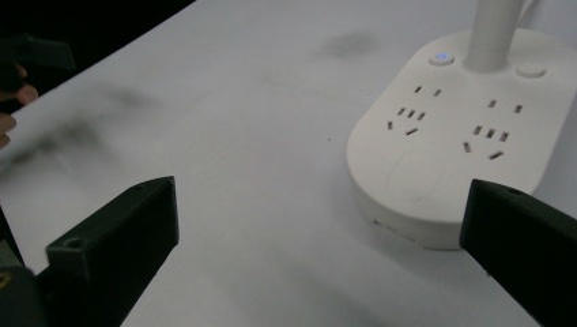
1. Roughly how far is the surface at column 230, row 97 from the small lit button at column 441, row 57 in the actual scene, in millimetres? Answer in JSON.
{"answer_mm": 199}
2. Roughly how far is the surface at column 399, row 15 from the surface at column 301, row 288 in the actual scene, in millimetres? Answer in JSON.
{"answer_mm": 308}
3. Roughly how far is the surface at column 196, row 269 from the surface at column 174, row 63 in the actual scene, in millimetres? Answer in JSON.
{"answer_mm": 320}
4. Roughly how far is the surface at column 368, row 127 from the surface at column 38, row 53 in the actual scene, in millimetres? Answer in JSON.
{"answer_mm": 326}
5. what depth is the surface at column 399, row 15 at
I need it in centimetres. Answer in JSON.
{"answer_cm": 32.7}
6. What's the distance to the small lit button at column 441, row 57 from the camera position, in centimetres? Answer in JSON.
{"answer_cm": 20.8}
